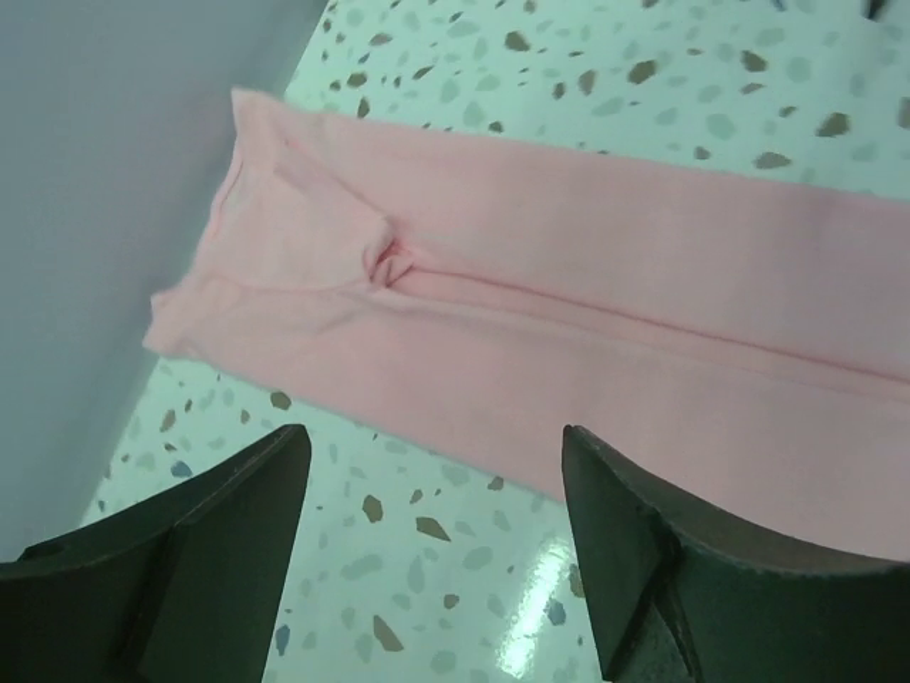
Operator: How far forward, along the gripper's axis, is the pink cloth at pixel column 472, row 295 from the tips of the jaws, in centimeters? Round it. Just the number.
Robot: 21
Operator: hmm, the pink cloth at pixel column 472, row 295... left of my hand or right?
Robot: right
